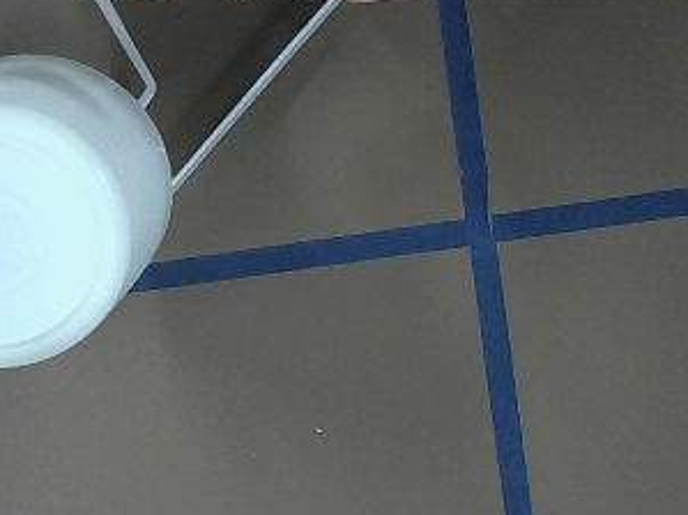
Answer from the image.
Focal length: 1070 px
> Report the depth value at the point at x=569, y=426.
38.6 cm
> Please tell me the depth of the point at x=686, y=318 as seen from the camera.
38.5 cm
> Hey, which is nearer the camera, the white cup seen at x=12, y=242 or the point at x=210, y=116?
the white cup seen at x=12, y=242
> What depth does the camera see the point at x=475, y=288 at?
38.4 cm
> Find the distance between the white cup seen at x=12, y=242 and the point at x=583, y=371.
22.8 cm
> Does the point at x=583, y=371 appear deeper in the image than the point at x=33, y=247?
yes
